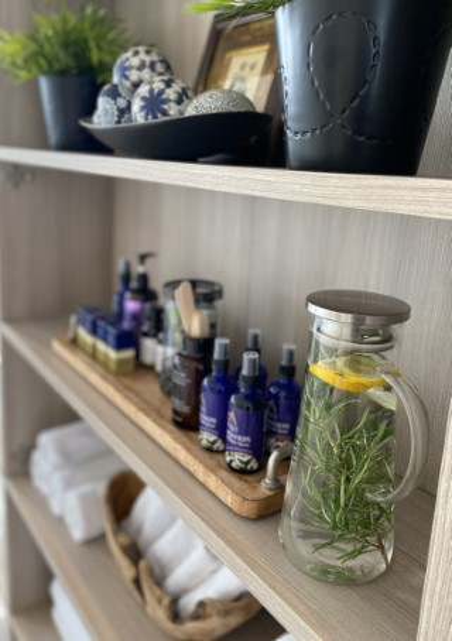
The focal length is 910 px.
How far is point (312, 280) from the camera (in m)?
1.141
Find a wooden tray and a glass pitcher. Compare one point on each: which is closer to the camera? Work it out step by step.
Wooden tray: at (171, 436), depth ~ 108.8 cm
Glass pitcher: at (351, 439), depth ~ 86.1 cm
Depths: 86.1 < 108.8
Closer: glass pitcher
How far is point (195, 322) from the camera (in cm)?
110.8
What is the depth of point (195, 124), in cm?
98.3
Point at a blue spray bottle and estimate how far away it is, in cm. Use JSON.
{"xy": [246, 420], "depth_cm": 99.5}
